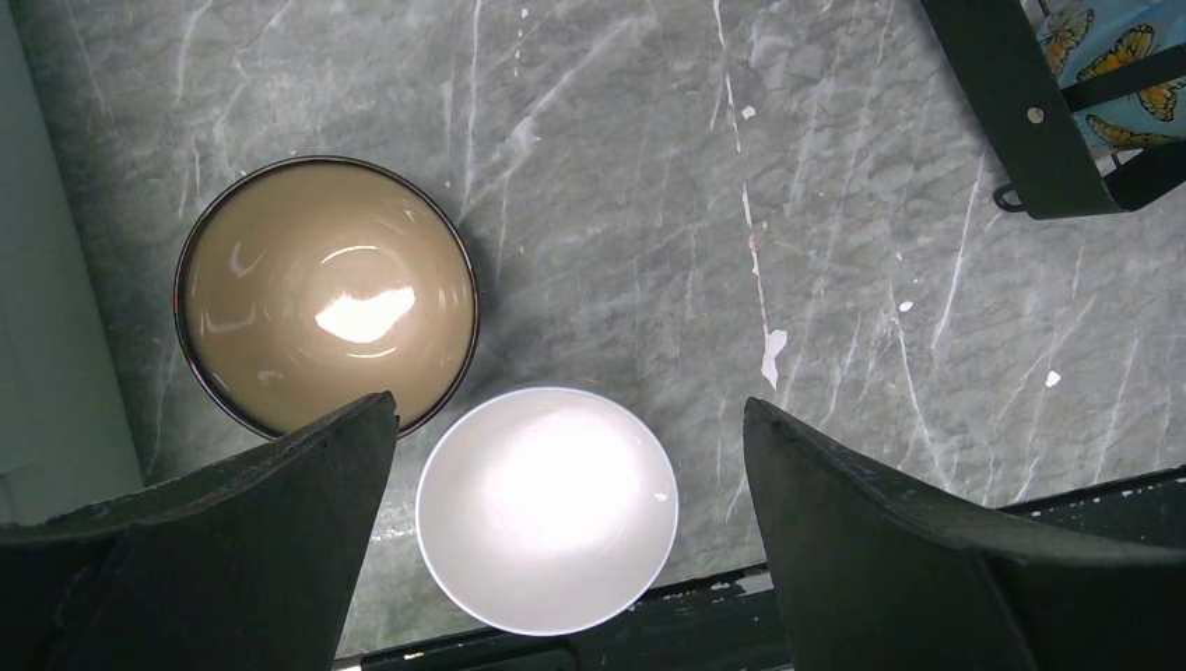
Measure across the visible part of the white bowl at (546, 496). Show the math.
Actual span ≈ 11.8 cm
Opposite edges: (416, 511), (677, 511)
Apparent span = 677 - 416 = 261 px
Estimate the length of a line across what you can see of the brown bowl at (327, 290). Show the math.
Actual span ≈ 12.2 cm
Opposite edges: (173, 298), (477, 294)
Apparent span = √((477 - 173)² + (298 - 294)²) = 304 px
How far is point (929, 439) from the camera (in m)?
0.356
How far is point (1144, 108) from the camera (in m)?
0.269
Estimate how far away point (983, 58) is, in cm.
29.4
